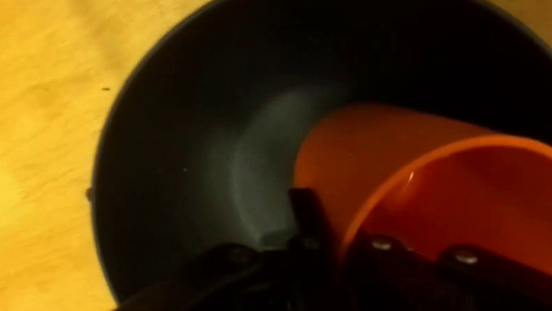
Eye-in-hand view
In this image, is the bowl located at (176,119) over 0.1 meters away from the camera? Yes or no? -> Yes
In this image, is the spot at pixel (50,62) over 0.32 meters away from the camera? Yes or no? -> No
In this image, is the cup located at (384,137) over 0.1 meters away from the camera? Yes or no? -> Yes
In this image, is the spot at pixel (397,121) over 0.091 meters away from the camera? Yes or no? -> Yes
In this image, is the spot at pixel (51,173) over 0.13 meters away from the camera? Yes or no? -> Yes
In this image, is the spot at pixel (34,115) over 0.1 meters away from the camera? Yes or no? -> Yes
